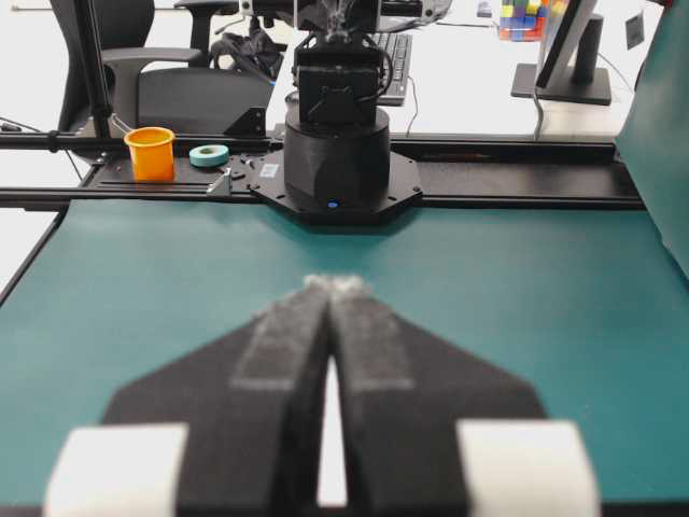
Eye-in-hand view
Range to point (79,167)?
=> 100.2 cm.
Tell which is farther away: point (645,225) or point (491,292).
=> Point (645,225).
Where along the depth axis is point (618,271), counting from the camera?
=> 74.2 cm.
How far does point (378,289) lie from the point of view of this shot?
=> 70.5 cm.
Tell me if point (622,291) is nearer to the camera than 140 cm.
=> Yes.
Give me the range from the camera to point (90,340).
=> 62.5 cm.
Give me the direct distance from point (378,289) to point (90,340).
=> 27.7 cm.
